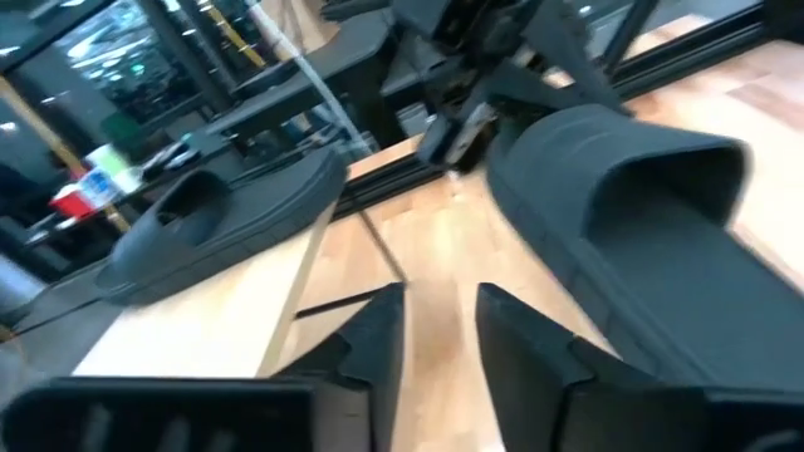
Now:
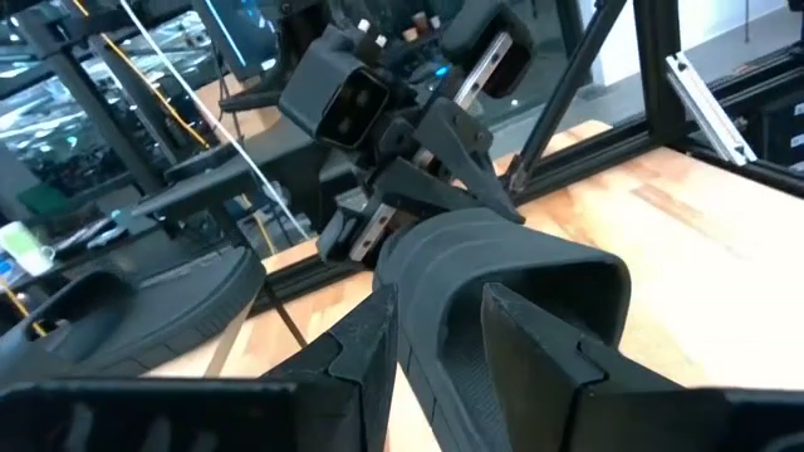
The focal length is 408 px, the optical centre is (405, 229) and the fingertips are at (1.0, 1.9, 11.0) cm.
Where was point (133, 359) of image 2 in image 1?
[241, 244]
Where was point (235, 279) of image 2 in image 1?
[324, 173]
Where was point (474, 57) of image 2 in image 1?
out of view
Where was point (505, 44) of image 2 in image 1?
out of view
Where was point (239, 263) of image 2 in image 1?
[327, 159]
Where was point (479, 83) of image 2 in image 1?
out of view
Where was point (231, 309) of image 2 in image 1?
[322, 202]
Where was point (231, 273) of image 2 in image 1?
[320, 168]
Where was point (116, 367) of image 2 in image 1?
[226, 251]
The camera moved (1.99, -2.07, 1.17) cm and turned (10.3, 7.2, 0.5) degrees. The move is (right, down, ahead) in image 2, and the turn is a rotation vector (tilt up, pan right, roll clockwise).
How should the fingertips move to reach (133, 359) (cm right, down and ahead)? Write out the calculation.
In image 1: (241, 244)
Lens distortion: small
Corrected for the turn = (241, 244) rotated by (-10.3, -7.2, -0.5) degrees = (173, 324)
Shift in x = 173 − 133 = 40 px
Pixels from centre = 173 − 405 = -232 px
Depth = (focal length × move right − pixels from centre × move ahead) ÷ shift = (408 × 1.99 − (-232) × 1.17) ÷ 40 = (811.92 − (-271.44)) ÷ 40 = 1083.36 ÷ 40 = 27.1 cm
Right of the camera ≈ -18.3 cm
Down from the camera ≈ 8.7 cm
From the fingertips = (right, down, depth) − fingertips = (-18.3, 8.7, 27.1) − (1.0, 1.9, 11.0) = (-19.3, 6.8, 16.1) cm
Between the fingers? no
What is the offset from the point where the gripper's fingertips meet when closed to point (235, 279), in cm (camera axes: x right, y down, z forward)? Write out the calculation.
In image 1: (324, 173)
Lens distortion: small
Corrected for the turn = (324, 173) rotated by (-10.3, -7.2, -0.5) degrees = (270, 247)
Shift in x = 270 − 235 = 35 px
Pixels from centre = 270 − 405 = -135 px
Depth = (focal length × move right − pixels from centre × move ahead) ÷ shift = (408 × 1.99 − (-135) × 1.17) ÷ 35 = (811.92 − (-157.95)) ÷ 35 = 969.87 ÷ 35 = 27.7 cm
Right of the camera = (x − centre x) × depth ÷ focal length = (235 − 405) × 27.7 ÷ 408 = -11.5 cm
Down from the camera = (y − centre y) × depth ÷ focal length = (279 − 229) × 27.7 ÷ 408 = 3.4 cm
From the fingertips = (right, down, depth) − fingertips = (-11.5, 3.4, 27.7) − (1.0, 1.9, 11.0) = (-12.5, 1.5, 16.7) cm
Between the fingers? no
